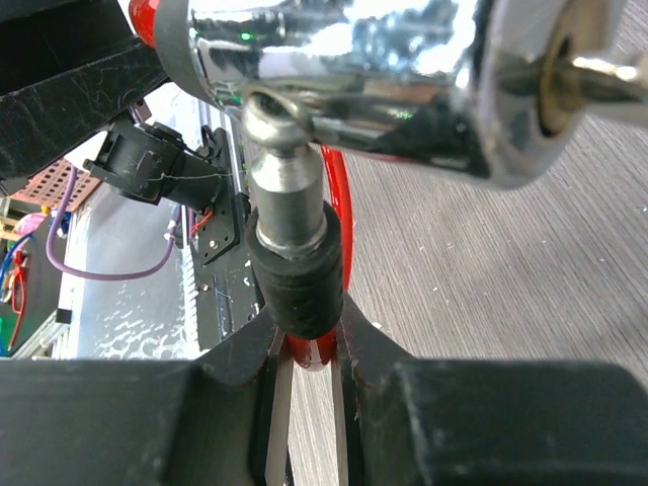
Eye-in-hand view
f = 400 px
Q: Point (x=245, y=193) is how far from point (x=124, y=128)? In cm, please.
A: Close to 15.2 cm.
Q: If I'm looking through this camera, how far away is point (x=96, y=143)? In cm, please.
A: I'd estimate 40.9 cm.
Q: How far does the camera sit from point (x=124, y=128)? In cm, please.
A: The camera is 40.8 cm from point (x=124, y=128).
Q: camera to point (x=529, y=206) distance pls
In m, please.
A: It's roughly 0.263 m from the lens.
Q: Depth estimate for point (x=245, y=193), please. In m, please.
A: I'd say 0.497 m.
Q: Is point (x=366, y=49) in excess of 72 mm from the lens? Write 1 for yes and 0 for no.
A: 0
